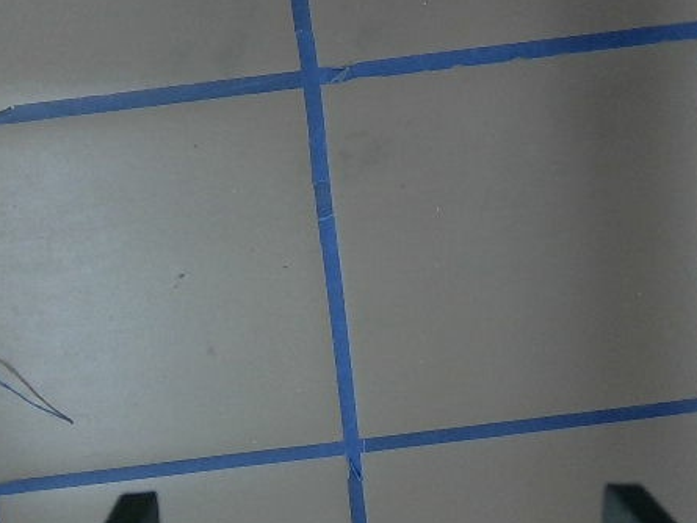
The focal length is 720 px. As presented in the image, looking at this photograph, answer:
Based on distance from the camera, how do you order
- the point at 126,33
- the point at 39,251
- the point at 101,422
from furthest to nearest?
1. the point at 101,422
2. the point at 39,251
3. the point at 126,33

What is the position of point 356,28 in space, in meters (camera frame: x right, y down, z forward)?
(0.005, -0.136, 0.419)

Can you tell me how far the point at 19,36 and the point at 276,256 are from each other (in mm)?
197

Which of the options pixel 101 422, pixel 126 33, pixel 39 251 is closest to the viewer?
pixel 126 33

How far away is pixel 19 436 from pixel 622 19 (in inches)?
18.03

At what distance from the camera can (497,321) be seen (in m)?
0.469

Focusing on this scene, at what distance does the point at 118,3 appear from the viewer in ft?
1.338

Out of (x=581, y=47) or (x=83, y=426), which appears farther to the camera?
(x=83, y=426)

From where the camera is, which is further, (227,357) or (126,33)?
(227,357)

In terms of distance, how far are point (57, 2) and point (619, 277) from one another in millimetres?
379

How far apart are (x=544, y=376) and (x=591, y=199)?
11.9cm

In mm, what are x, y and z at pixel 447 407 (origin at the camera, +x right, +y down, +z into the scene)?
(65, 96, 482)

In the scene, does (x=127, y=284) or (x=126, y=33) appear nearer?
(x=126, y=33)

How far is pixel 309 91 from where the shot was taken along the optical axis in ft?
1.399

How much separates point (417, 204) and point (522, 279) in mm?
84

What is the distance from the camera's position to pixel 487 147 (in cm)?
44.0

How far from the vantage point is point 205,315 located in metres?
0.458

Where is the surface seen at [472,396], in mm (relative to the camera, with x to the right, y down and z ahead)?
(81, 89, 481)

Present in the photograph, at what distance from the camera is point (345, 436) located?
1.587 feet

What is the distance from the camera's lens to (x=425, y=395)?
47.9 centimetres

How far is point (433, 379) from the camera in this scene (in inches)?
18.77

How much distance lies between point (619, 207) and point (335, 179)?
0.177 meters

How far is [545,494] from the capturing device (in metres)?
0.503
